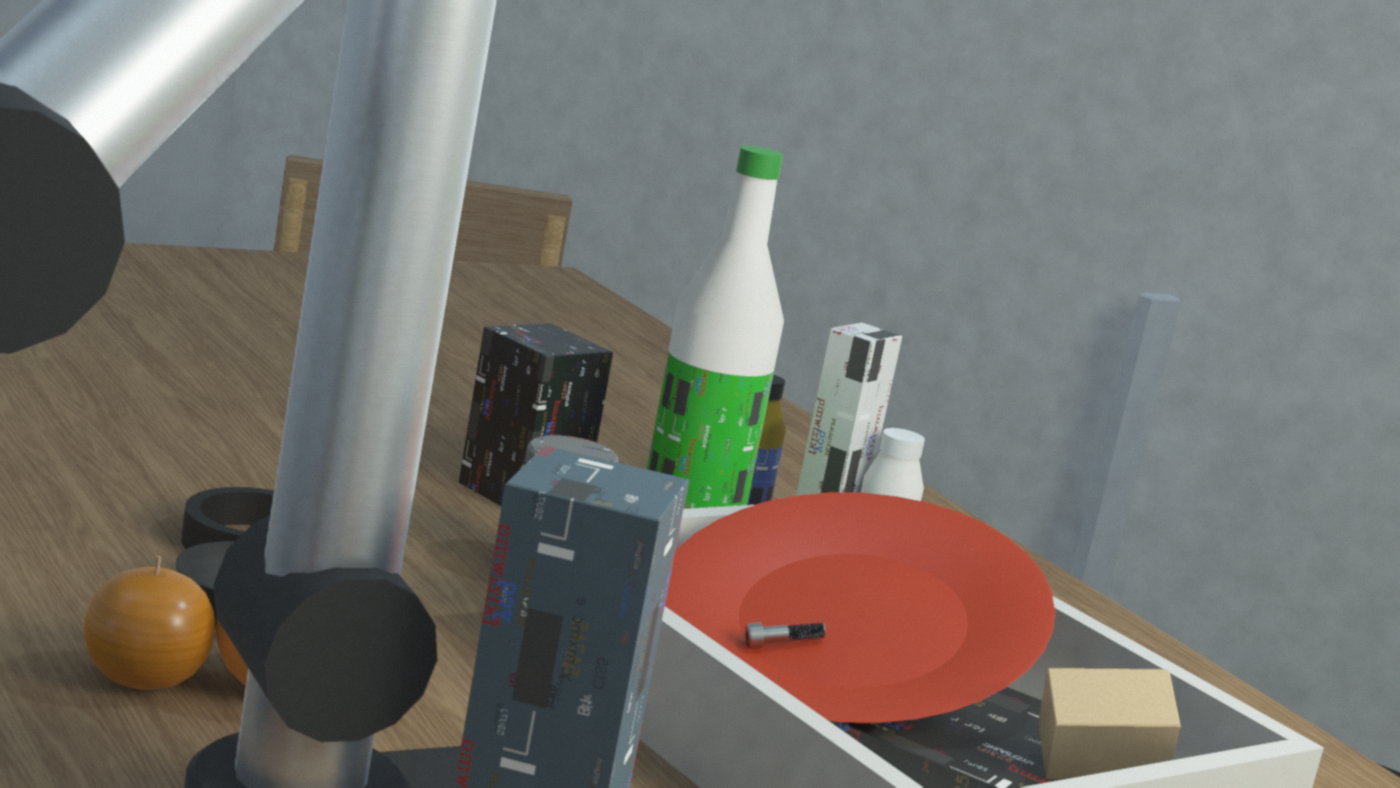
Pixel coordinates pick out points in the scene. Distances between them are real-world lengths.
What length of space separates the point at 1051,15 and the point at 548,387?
107.98 inches

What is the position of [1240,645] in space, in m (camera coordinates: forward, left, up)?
(4.033, -1.017, -0.473)

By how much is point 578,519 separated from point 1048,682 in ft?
1.185

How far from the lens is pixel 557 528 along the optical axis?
96.3cm

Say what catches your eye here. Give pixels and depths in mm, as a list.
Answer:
- bolt (781,633): 1290 mm

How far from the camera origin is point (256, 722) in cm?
102.0

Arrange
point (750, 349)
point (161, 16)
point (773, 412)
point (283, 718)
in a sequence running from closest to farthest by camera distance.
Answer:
point (161, 16) → point (283, 718) → point (750, 349) → point (773, 412)

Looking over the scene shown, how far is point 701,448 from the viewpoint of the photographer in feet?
4.911

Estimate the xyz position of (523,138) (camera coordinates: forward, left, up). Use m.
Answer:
(4.807, 0.396, 0.573)

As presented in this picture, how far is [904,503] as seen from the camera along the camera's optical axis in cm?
140.9

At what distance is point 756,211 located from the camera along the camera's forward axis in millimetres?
1475

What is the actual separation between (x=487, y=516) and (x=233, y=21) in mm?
809

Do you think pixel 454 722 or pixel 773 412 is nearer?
pixel 454 722

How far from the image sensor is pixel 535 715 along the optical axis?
0.987 m

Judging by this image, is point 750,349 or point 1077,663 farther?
point 750,349

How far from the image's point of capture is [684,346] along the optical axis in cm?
149.0

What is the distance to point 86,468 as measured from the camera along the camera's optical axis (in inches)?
59.18

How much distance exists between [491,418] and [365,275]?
63.8 centimetres
